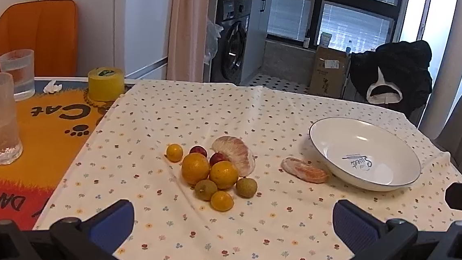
The width across the small orange fruit at column 196, row 167 works out to 39 millimeters.
Measured from the camera, the small orange fruit at column 196, row 167 is 384 millimeters away.
Along the camera's viewing axis, the plate at column 360, row 153 is 517 millimeters out.
In the real scene, the yellow tape roll at column 106, row 83 and the small orange fruit at column 196, row 167 are separated by 317 millimeters, point to point.
In this photo, of the yellow tape roll at column 106, row 83 and the small yellow fruit at column 221, row 200, the more distant one is the yellow tape roll.
